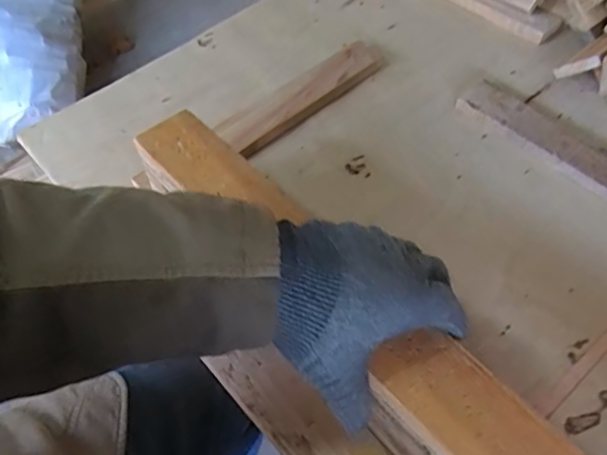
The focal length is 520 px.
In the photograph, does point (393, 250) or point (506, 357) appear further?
point (506, 357)

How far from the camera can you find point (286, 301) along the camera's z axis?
28.5cm

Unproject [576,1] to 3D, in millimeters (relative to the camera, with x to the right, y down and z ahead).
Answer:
(325, -270, 621)

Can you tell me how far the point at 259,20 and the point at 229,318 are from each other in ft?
1.821

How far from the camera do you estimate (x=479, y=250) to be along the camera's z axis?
0.523 metres

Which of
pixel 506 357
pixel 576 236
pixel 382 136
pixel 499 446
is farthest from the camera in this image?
pixel 382 136

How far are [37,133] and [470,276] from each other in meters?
0.517

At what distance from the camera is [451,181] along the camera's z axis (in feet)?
1.873

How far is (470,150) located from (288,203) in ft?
0.879

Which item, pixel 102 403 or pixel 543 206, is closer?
pixel 102 403

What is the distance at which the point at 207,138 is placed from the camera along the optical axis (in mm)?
458

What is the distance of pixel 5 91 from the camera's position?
1.286 meters

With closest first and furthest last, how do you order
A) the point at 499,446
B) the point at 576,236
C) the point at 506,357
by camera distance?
the point at 499,446, the point at 506,357, the point at 576,236

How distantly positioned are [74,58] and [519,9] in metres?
1.130

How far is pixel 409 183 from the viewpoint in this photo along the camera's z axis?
1.886ft

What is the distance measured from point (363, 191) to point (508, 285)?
176 mm

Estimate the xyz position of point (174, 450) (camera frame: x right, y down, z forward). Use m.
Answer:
(-0.115, 0.199, 0.466)

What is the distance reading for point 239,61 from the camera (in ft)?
2.263

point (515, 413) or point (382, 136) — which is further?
point (382, 136)

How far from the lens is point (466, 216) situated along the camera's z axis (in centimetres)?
54.6

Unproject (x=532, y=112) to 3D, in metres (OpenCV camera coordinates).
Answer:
(0.266, -0.133, 0.604)

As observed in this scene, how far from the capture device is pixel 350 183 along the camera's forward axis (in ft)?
1.891

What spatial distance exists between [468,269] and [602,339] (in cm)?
13.0
